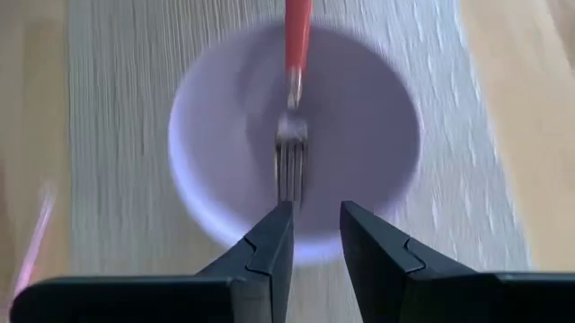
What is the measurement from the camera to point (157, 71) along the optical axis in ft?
0.88

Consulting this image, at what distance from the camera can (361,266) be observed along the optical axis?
0.08m

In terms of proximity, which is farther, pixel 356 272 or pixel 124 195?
pixel 124 195

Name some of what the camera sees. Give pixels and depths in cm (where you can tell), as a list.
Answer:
- fork [289, 161]
- lavender bowl [346, 144]: 21.2 cm

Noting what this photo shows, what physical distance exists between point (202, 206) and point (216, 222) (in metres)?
0.01

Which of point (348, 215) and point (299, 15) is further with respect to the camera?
point (299, 15)

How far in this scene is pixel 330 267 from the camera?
230 mm

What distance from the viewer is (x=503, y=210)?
238 millimetres

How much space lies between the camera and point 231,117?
0.725 ft

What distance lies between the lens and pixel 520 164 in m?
0.25

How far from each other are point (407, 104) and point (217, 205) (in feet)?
0.43

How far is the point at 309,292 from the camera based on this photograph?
8.90 inches

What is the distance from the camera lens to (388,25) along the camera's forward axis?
27.5 cm

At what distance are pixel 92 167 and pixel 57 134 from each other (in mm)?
47

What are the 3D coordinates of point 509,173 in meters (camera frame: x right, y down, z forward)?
(0.187, 0.009, 0.244)

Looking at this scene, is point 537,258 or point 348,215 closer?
point 348,215

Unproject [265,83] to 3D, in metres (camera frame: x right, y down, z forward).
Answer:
(-0.018, -0.059, 0.219)

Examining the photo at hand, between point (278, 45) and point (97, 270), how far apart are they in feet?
0.73
